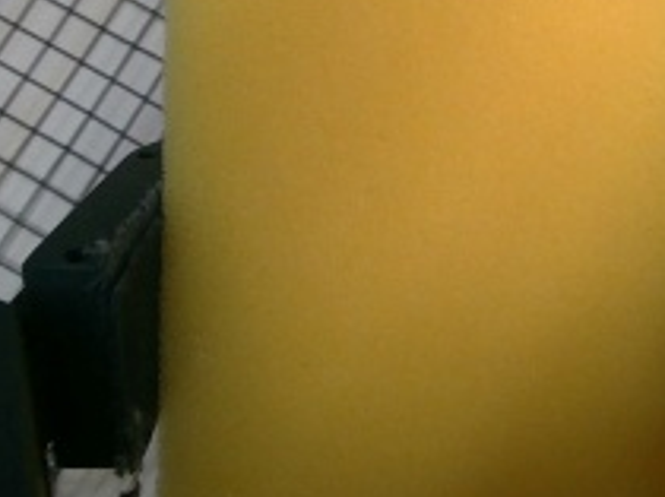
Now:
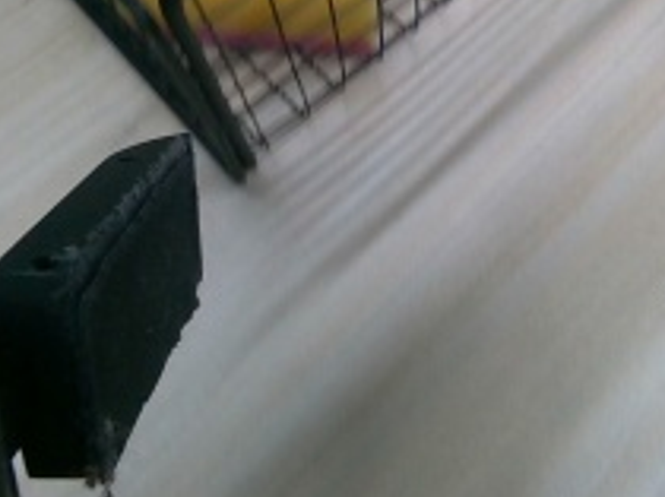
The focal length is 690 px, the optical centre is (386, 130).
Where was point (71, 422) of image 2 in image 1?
on the gripper
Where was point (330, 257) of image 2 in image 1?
out of view
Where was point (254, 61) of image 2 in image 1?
hidden
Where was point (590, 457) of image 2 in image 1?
out of view
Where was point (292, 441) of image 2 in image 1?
out of view
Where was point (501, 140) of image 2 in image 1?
hidden
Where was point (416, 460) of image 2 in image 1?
out of view
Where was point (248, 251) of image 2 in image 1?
out of view
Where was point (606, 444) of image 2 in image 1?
out of view
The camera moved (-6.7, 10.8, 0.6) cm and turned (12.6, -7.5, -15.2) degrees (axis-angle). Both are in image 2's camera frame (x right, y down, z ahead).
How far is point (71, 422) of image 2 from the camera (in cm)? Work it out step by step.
Same point in image 1: it moves with the camera, so can't triangulate
Depth ≈ 6.5 cm
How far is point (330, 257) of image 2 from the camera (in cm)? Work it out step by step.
Same point in image 1: out of view, so can't triangulate
Depth ≈ 17.2 cm
